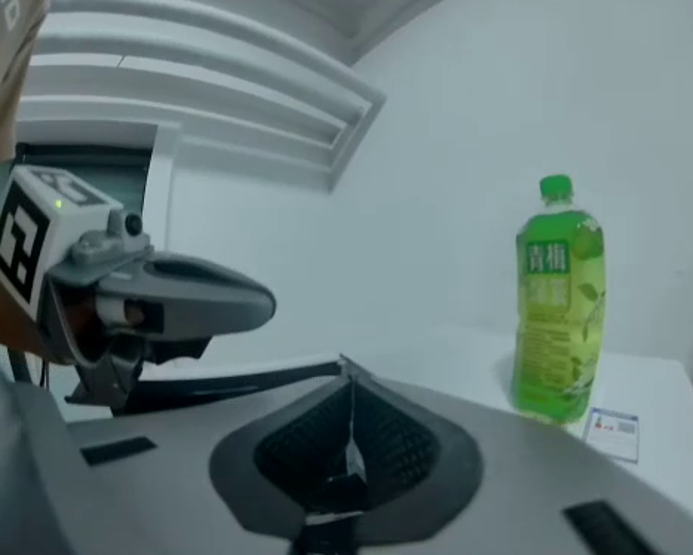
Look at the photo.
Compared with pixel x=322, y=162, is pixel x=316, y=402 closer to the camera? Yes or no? Yes
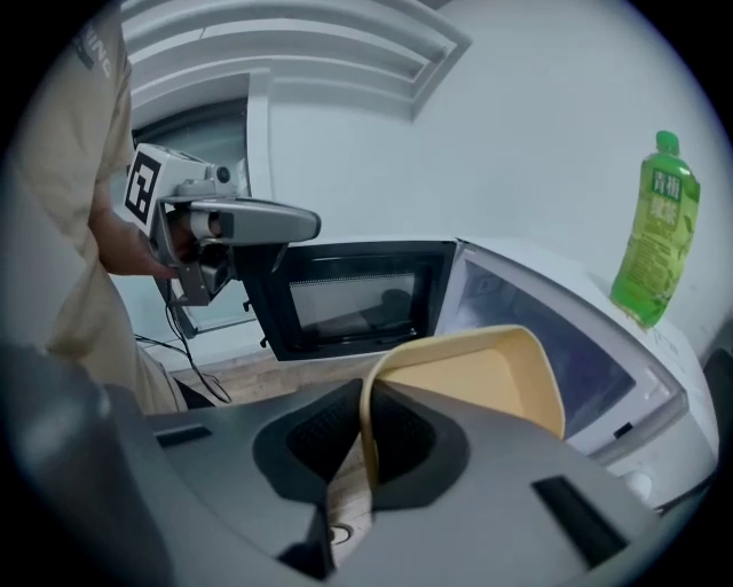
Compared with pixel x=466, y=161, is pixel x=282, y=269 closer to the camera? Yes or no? Yes
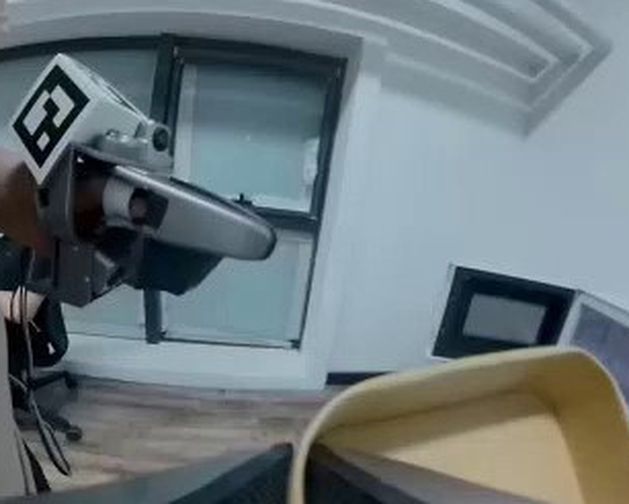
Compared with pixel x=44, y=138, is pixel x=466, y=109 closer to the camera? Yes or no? No
